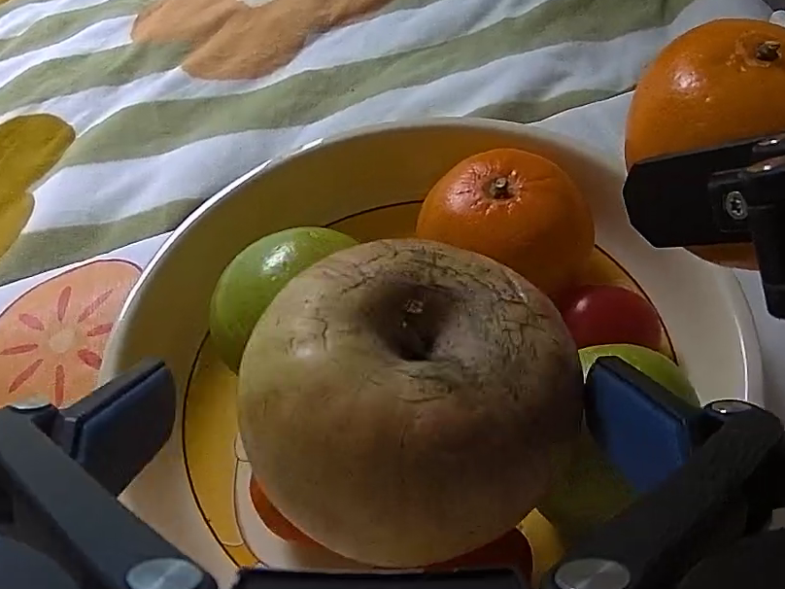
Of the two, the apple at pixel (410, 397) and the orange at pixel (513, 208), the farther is the orange.
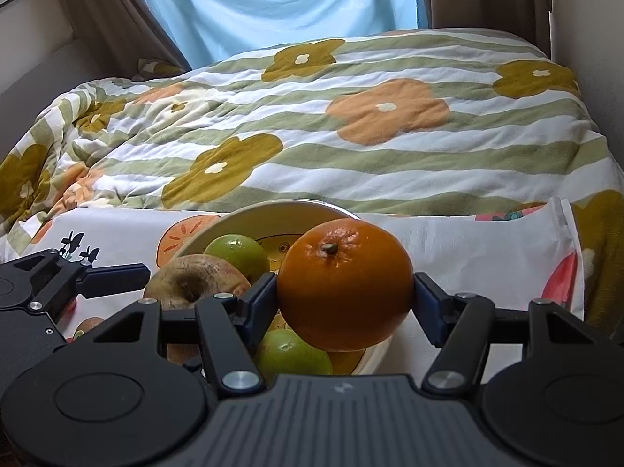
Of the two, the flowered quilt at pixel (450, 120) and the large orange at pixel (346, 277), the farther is the flowered quilt.
